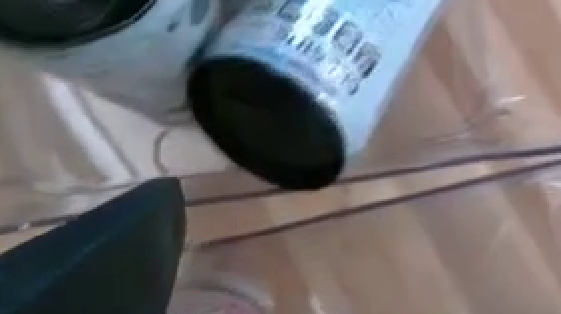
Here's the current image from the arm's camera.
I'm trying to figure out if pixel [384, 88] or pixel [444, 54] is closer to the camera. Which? Pixel [384, 88]
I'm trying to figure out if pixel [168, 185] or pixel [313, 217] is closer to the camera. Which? Pixel [168, 185]
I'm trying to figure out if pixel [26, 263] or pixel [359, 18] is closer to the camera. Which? Pixel [26, 263]
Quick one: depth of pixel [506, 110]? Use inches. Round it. 12 inches
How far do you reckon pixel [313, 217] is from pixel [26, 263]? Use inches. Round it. 9 inches
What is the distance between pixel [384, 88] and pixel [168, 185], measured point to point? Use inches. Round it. 4 inches
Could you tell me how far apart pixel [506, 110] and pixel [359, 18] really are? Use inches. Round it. 5 inches
